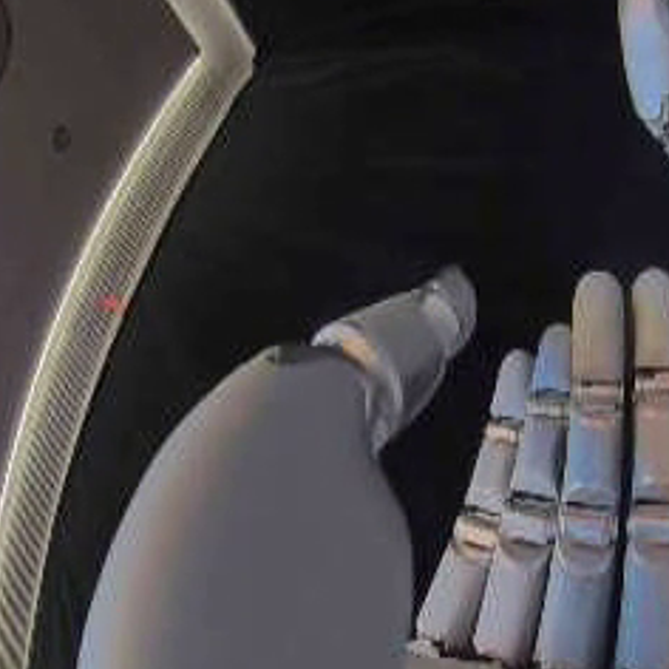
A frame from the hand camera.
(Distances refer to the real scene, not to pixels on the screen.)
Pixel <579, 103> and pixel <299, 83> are 103.9cm apart.
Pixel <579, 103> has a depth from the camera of 74.5cm.
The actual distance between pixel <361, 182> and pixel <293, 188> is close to 25.3cm.
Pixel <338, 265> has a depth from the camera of 93.5cm.
